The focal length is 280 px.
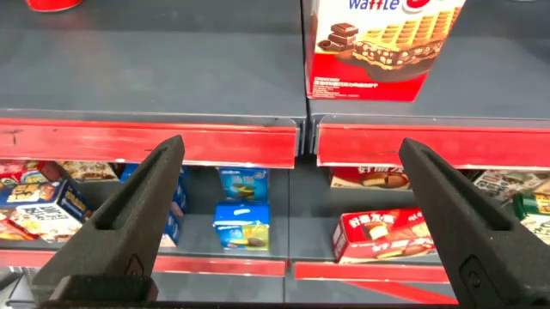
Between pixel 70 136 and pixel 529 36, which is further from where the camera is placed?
pixel 529 36

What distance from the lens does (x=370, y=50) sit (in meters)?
0.218

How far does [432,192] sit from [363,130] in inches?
6.21

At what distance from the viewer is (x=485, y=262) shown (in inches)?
2.83

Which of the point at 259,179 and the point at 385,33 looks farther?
the point at 259,179

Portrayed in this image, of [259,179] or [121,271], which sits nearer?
[121,271]

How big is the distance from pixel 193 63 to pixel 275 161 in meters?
0.138

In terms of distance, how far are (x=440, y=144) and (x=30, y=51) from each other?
440 millimetres

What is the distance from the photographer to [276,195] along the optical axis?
0.709 m

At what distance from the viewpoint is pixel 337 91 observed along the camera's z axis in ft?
0.830

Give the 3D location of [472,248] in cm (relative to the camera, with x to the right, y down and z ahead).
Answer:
(5.5, 2.6, 7.7)

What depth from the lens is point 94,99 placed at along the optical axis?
265 millimetres

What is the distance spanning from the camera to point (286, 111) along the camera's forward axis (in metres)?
0.255

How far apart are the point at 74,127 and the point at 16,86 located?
0.091 m

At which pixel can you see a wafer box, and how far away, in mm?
[383,43], 213 mm

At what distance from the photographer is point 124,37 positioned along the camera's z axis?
329 millimetres

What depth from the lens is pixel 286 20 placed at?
1.159ft

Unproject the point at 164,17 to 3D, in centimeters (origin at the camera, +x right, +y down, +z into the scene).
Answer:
(-14.0, -17.5, 35.7)
